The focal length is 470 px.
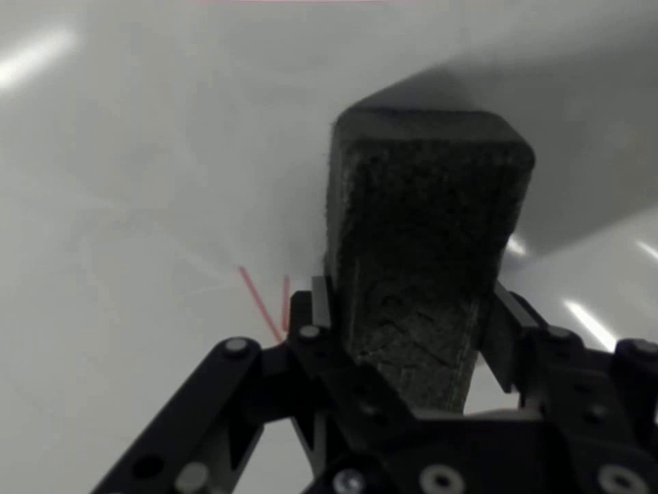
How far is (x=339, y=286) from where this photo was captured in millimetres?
138

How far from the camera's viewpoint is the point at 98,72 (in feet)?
0.437

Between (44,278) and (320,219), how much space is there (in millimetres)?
103

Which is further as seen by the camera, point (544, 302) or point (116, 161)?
point (544, 302)

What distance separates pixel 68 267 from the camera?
166 mm

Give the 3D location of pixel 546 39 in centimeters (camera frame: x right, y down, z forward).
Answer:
(6.4, -6.1, 14.1)

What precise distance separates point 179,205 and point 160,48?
49 millimetres

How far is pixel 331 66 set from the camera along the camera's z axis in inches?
5.46

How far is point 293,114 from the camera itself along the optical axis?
145 millimetres

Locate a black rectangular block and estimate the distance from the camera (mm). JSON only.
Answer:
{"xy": [427, 227], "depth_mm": 128}

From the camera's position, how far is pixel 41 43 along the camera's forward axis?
0.129m

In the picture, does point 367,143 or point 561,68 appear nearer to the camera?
point 367,143

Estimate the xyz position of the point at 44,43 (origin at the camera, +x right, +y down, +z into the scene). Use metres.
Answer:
(-0.080, -0.057, 0.128)

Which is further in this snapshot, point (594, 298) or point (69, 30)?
point (594, 298)

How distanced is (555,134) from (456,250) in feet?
0.192

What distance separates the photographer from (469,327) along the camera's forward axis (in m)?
0.144

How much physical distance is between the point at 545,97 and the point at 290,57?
8.0 centimetres

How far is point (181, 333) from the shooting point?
0.588 feet
